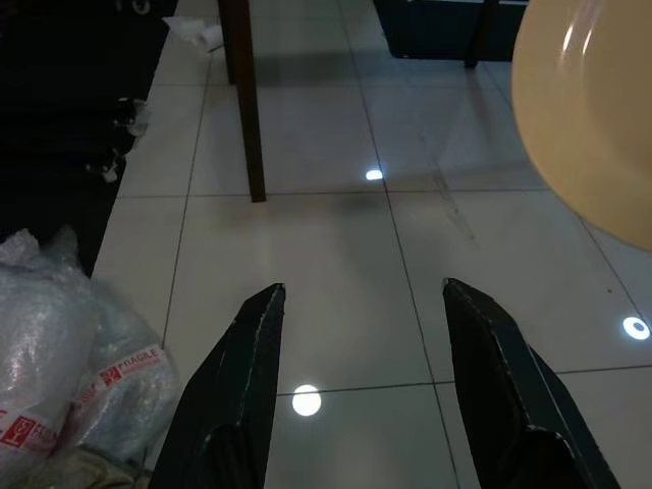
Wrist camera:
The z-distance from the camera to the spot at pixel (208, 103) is 125.6 cm.
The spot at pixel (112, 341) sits 73.6 cm from the camera.
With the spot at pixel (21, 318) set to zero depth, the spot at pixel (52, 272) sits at 17.2 cm.
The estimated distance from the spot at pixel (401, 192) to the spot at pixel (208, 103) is 65.1 cm.
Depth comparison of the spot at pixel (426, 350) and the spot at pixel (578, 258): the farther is the spot at pixel (578, 258).
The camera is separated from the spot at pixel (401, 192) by 108.3 cm.
